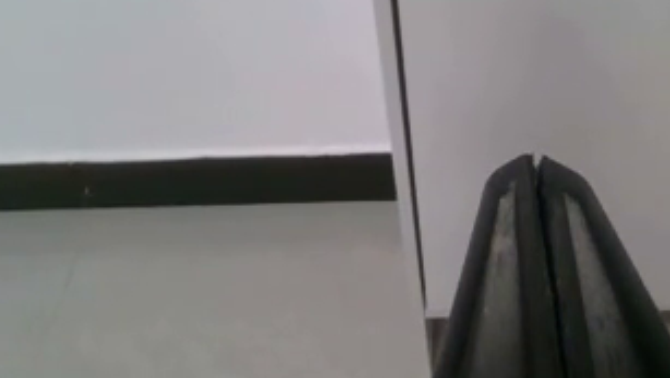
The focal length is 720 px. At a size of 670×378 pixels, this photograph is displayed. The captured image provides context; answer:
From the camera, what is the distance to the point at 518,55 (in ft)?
1.02

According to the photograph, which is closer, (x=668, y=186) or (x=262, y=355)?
(x=668, y=186)

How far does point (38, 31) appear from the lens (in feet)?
1.97

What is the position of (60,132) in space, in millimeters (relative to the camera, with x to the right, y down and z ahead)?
(-230, -47, 666)

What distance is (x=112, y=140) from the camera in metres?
0.66

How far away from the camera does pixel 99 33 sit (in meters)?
0.59

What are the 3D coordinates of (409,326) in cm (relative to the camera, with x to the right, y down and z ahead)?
(6.1, 11.4, 58.7)

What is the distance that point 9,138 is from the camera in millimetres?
676

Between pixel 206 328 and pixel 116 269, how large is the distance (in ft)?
0.35

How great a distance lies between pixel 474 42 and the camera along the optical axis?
12.20 inches

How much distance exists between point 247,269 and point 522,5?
410 millimetres

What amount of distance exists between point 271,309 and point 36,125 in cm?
25.4

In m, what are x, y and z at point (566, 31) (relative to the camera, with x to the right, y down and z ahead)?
(0.100, -0.069, 0.301)

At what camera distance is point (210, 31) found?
1.904 ft

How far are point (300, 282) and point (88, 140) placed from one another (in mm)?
221

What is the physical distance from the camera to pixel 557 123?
337mm

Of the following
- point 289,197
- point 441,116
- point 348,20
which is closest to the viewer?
point 441,116

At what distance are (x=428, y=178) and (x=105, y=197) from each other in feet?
1.36

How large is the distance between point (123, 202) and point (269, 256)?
0.493 feet

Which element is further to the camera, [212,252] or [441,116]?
[212,252]

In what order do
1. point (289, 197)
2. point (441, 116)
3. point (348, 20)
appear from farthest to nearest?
point (289, 197), point (348, 20), point (441, 116)

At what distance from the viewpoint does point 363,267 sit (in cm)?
62.7

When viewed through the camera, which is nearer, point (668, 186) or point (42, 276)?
point (668, 186)
